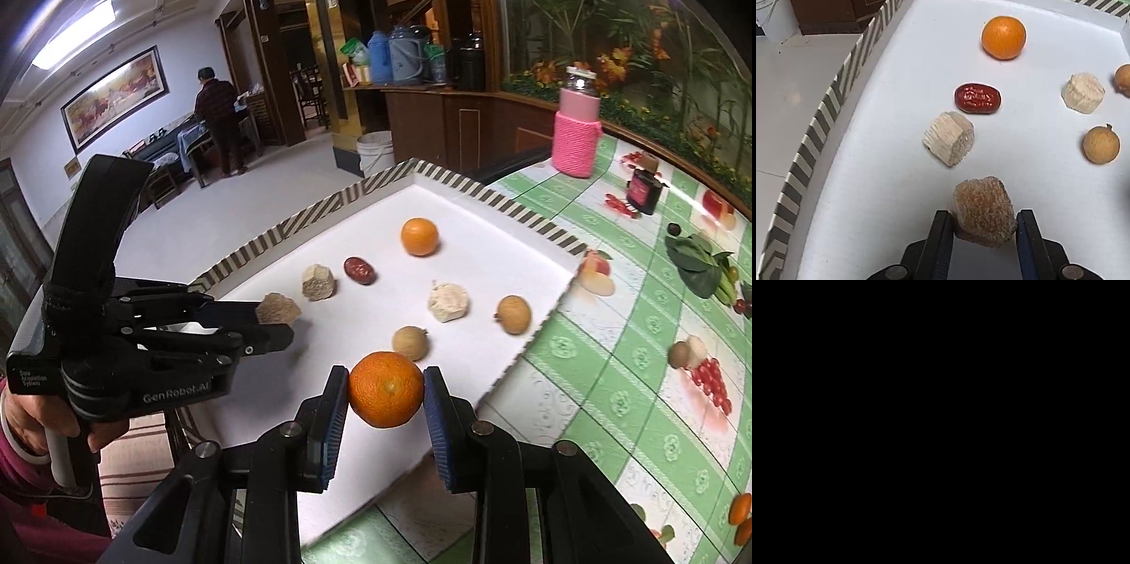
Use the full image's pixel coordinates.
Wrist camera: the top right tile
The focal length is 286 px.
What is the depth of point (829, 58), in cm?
127.5
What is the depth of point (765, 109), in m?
1.081
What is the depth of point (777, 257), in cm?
9.5
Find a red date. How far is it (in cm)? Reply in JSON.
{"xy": [978, 99], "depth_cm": 17.4}
